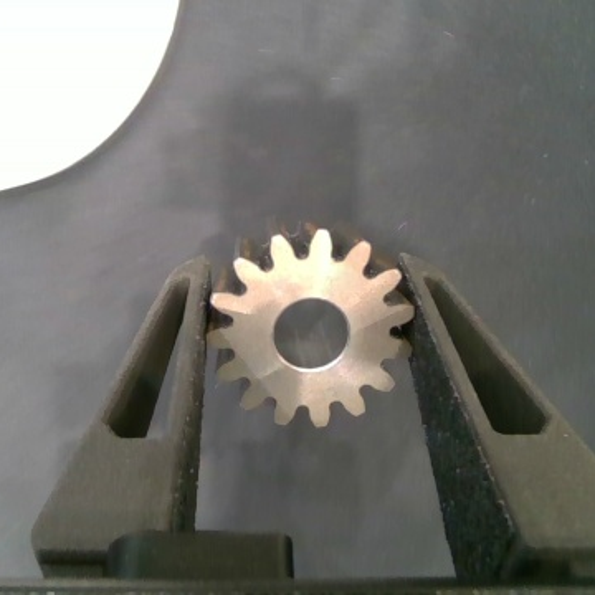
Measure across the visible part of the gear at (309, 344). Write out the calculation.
Physical size ≈ 3.7 cm
Edge pixels: (307, 406), (314, 233)
Size in pixels = sqrt((314 - 307)^2 + (406 - 233)^2) = 173 px
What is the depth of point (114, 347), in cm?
18.3
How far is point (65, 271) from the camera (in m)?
0.176
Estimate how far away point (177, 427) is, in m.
0.075
